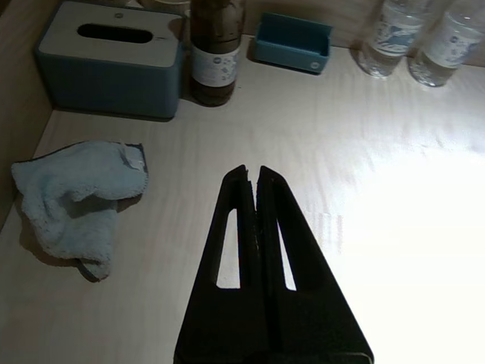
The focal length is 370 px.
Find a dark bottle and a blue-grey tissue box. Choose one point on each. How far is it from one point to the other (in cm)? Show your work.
Dark bottle: at (222, 34), depth: about 41.2 cm
Blue-grey tissue box: at (109, 49), depth: about 41.5 cm
Difference across the image: about 12.9 cm
Depth difference = 41.5 - 41.2 = 0.3 cm
Total distance = sqrt(difference across the image^2 + depth difference^2) = sqrt(12.9^2 + 0.3^2) = 12.9 cm
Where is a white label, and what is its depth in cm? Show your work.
Location: (214, 66)
Edge pixels: (192, 66), (237, 68)
Apparent size = sqrt((237 - 192)^2 + (68 - 66)^2) = 45 px
Real size: about 5.6 cm
Depth = focal length * real size / apparent size = 370 * 5.6 / 45 = 46.0 cm
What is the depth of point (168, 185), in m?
0.436
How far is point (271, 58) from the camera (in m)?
0.559
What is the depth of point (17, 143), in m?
0.399
